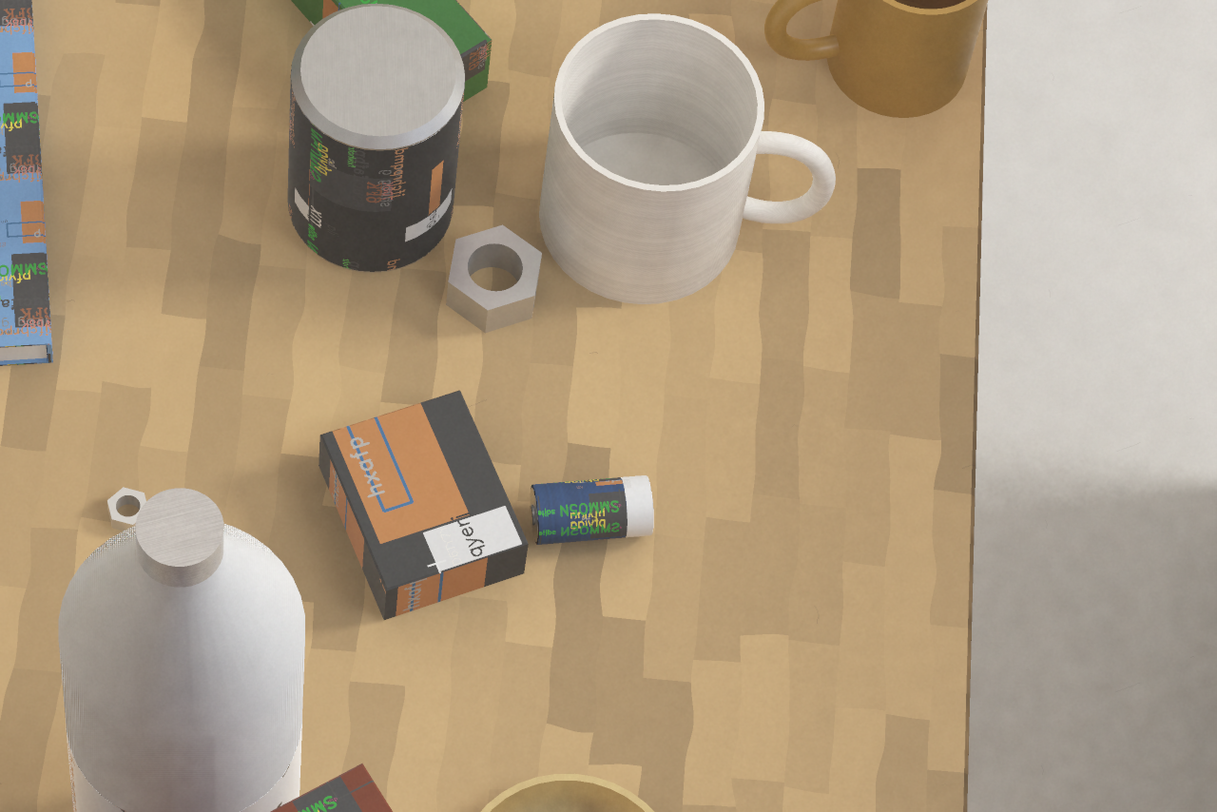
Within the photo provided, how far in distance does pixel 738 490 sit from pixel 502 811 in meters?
0.19

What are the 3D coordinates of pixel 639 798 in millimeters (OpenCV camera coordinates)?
(13, 161, 1641)

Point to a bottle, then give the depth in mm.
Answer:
(183, 667), 1389 mm

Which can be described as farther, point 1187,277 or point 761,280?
point 1187,277

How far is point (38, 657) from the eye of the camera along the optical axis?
1.67m

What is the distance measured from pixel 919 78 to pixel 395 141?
0.27m

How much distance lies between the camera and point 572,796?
1646 mm

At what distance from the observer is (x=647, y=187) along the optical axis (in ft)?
5.56

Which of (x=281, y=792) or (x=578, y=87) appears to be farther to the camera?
(x=578, y=87)

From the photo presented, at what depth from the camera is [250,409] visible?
1736mm

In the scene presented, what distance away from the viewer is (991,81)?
265.1 centimetres

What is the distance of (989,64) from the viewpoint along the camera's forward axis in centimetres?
265.7

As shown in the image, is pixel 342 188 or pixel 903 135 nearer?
pixel 342 188

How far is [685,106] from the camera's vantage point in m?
1.79

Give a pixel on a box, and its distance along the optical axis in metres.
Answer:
(422, 504), 1.687 metres

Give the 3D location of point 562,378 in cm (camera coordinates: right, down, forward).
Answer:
(-2.0, -1.2, 175.6)

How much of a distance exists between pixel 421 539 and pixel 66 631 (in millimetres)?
287

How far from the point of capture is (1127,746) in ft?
7.96

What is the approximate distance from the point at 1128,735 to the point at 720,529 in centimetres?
76.5
